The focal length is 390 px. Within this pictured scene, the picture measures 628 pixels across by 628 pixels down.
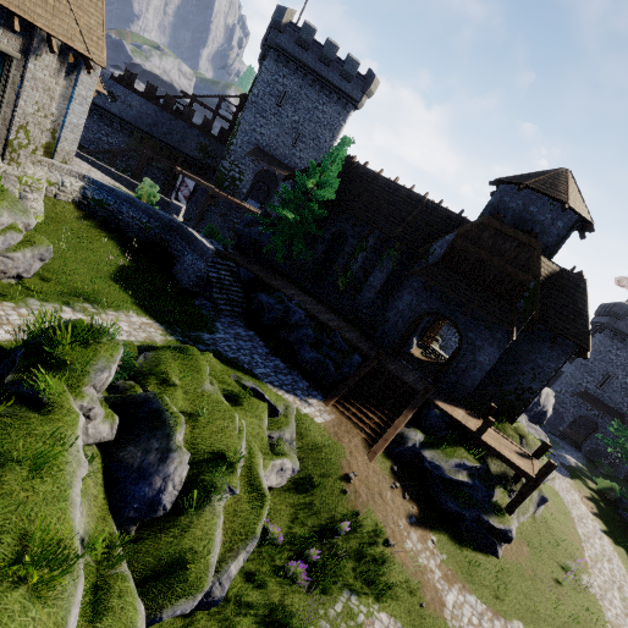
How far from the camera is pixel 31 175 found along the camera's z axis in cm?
1812

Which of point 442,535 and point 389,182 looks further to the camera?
point 389,182

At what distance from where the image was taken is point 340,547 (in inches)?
498

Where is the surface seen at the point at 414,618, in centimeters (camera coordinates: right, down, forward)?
(322, 981, 1215)

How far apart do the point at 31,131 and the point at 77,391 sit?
598 inches

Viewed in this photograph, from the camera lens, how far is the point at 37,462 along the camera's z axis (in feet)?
18.8

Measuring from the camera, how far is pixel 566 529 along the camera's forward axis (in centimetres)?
2433

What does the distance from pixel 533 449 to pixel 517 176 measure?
16.1 metres

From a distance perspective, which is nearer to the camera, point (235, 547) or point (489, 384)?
point (235, 547)

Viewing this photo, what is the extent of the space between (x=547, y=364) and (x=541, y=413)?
356 inches

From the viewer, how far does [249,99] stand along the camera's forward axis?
40.1 m

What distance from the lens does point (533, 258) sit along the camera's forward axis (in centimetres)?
2005

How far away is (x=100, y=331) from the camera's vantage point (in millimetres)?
10013

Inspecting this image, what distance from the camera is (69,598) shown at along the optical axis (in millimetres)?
5179

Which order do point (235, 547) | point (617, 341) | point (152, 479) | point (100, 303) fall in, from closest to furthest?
point (152, 479) → point (235, 547) → point (100, 303) → point (617, 341)

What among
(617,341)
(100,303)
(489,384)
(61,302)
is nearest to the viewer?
(61,302)

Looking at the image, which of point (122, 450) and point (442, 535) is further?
point (442, 535)

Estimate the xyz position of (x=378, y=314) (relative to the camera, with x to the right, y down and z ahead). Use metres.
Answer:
(4.20, 0.09, 26.36)

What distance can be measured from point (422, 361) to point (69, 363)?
26.4 metres

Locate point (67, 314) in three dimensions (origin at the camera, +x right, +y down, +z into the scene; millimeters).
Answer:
(-8378, 33, 12929)

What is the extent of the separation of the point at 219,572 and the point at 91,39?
24.6 m

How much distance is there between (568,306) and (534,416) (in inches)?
423

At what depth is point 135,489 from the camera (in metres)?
8.54
